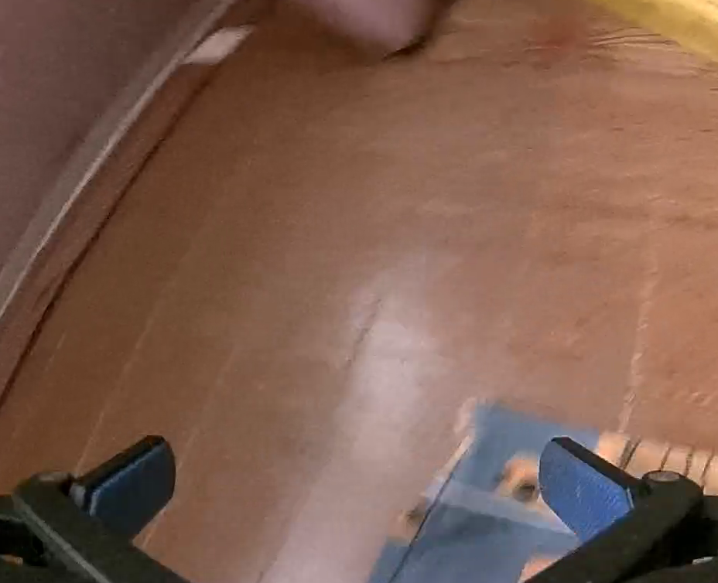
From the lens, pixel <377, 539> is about 217 mm away.
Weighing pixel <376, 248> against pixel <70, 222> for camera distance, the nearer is pixel <376, 248>.
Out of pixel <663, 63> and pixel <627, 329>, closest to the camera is pixel <627, 329>.
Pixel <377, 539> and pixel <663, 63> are 326 mm apart.
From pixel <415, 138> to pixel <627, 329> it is 177 mm.
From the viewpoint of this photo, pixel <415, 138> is 340 mm away.
